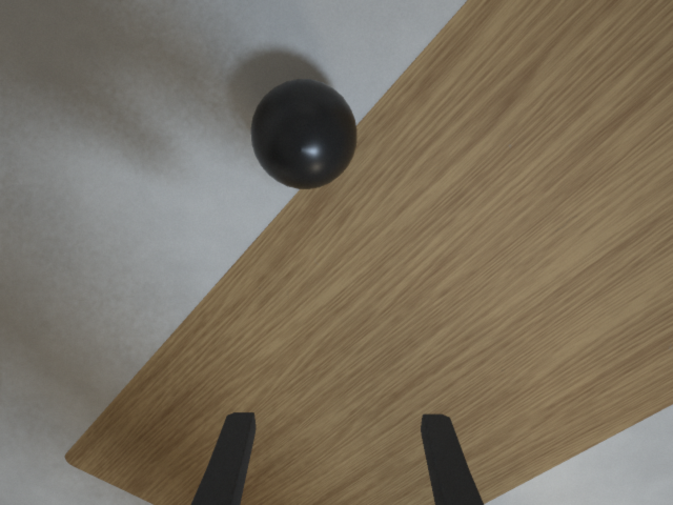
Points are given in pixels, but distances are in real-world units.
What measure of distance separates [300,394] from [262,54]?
184 mm

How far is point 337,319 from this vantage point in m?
0.219

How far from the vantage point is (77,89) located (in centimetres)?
16.9

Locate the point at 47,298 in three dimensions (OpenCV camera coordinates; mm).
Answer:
(-155, 25, 220)

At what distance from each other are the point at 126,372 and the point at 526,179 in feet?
0.792

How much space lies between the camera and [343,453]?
0.272 m

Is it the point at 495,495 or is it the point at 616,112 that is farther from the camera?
the point at 495,495

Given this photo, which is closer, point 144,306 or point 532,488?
point 144,306

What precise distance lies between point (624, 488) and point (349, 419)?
19.7cm

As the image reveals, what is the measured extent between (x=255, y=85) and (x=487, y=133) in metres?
0.098

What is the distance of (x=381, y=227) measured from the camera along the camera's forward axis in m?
0.193

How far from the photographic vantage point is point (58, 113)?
0.174 metres

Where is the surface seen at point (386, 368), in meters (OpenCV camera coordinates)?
(0.029, 0.067, 0.235)

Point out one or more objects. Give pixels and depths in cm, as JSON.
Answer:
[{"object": "ball", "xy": [304, 134], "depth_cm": 13.5}]

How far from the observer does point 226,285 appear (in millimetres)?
212

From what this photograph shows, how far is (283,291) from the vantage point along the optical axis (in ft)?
0.697

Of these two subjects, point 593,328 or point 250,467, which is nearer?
point 593,328

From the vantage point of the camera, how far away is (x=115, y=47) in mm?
161
